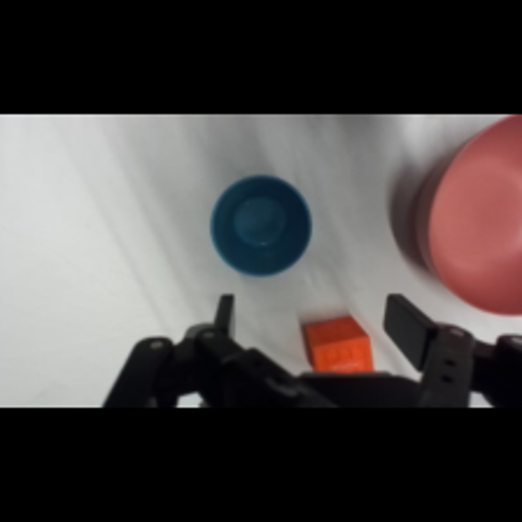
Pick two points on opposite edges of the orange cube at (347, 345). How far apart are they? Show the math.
True size ≈ 6.0 cm
Opposite edges: (308, 353), (370, 342)
Apparent size = √((370 − 308)² + (353 − 342)²) = 63 px
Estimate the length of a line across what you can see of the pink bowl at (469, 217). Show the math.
True size ≈ 14.6 cm
Opposite edges: (469, 143), (469, 301)
Apparent size = 301 − 143 = 158 px
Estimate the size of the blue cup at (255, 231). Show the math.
True size ≈ 9.3 cm
Opposite edges: (226, 261), (295, 192)
Apparent size = √((295 − 226)² + (261 − 192)²) = 98 px
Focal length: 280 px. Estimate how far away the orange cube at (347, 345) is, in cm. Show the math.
Distance = focal length × true size ÷ apparent size = 280 × 6.0 ÷ 63 = 26.7 cm
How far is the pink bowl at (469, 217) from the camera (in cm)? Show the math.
Distance = focal length × true size ÷ apparent size = 280 × 14.6 ÷ 158 = 25.9 cm
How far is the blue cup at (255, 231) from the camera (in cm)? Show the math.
Distance = focal length × true size ÷ apparent size = 280 × 9.3 ÷ 98 = 26.6 cm
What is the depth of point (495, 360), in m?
0.104
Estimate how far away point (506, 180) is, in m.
0.279
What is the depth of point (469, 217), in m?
0.287
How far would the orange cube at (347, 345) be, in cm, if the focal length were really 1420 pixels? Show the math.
Distance = focal length × true size ÷ apparent size = 1420 × 6.0 ÷ 63 = 135.2 cm
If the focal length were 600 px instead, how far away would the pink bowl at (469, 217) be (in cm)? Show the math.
Distance = focal length × true size ÷ apparent size = 600 × 14.6 ÷ 158 = 55.4 cm
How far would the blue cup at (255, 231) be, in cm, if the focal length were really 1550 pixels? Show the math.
Distance = focal length × true size ÷ apparent size = 1550 × 9.3 ÷ 98 = 147.1 cm
